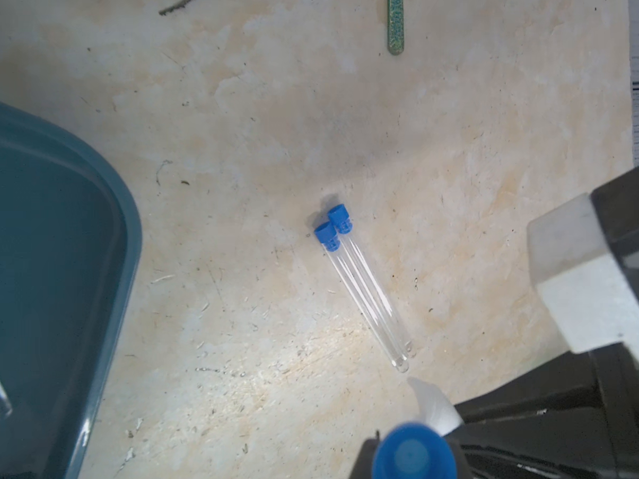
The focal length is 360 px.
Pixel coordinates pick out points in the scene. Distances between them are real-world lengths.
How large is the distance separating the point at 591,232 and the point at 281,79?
0.244 meters

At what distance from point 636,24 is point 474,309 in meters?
0.438

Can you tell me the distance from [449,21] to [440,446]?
343 millimetres

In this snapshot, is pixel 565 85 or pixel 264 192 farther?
pixel 565 85

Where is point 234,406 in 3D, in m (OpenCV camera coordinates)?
(-0.062, 0.122, 0.295)

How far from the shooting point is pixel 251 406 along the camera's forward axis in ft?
0.981

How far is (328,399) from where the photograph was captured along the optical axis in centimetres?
32.0

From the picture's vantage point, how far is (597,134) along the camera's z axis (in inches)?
15.61

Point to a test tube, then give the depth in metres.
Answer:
[412, 468], 0.068 metres

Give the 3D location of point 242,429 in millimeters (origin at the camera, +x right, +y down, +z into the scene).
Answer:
(-57, 142, 299)

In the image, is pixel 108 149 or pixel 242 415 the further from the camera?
pixel 242 415

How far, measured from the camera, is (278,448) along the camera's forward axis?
31.1 centimetres

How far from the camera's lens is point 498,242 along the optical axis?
36.4 centimetres

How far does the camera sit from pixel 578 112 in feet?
1.247

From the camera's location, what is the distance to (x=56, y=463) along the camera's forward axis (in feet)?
0.845

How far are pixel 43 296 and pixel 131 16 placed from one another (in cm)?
16.2

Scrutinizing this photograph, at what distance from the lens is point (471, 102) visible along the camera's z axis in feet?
1.077

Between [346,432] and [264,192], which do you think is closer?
[264,192]
